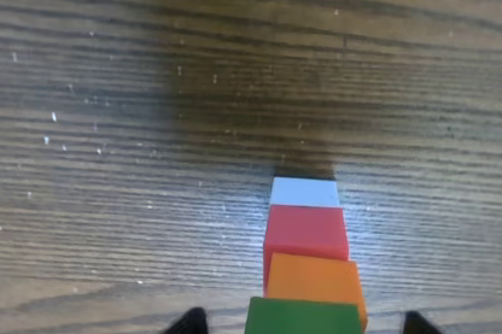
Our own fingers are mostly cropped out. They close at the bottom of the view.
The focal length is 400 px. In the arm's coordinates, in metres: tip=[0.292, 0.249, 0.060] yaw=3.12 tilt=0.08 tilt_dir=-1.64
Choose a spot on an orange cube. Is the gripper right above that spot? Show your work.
Orange cube: pixel (310, 279)
Going straight down, the gripper lands at: (305, 209)
Gap right in the image ≈ 0.002 m
Gap up in the image ≈ 0.009 m (measured in the arm's xy plane; from this camera angle, the point appears below the landing spot)
Image right, in the arm's axes = (cos(yaw), sin(yaw)) = (cos(3.12), sin(3.12)) = (-1.000, 0.022)
Image up, in the arm's axes = (-sin(yaw), cos(yaw)) = (-0.022, -1.000)
Move = gap right · image right + gap up · image up = 0.002 · (-1.000, 0.022) + 0.009 · (-0.022, -1.000) = (-0.002, -0.009) m
Target = tip + move = (0.292, 0.249) + (-0.002, -0.009) = (0.290, 0.240) m
Distance to move = √((-0.002)² + (-0.009)²) = 0.009 m
Lined up (within 0.02 m)? 0.009 < 0.02, so yes
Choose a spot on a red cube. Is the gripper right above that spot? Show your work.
Red cube: pixel (305, 229)
Going straight down, the gripper lands at: (305, 209)
Gap right in the image ≈ 0.001 m
Gap up in the image ≈ 0.011 m (measured in the arm's xy plane; from this camera angle, the point appears below the landing spot)
Image right, in the arm's axes = (cos(yaw), sin(yaw)) = (cos(3.12), sin(3.12)) = (-1.000, 0.022)
Image up, in the arm's axes = (-sin(yaw), cos(yaw)) = (-0.022, -1.000)
Move = gap right · image right + gap up · image up = 0.001 · (-1.000, 0.022) + 0.011 · (-0.022, -1.000) = (-0.001, -0.011) m
Target = tip + move = (0.292, 0.249) + (-0.001, -0.011) = (0.291, 0.238) m
Distance to move = √((-0.001)² + (-0.011)²) = 0.011 m
Lined up (within 0.02 m)? 0.011 < 0.02, so yes
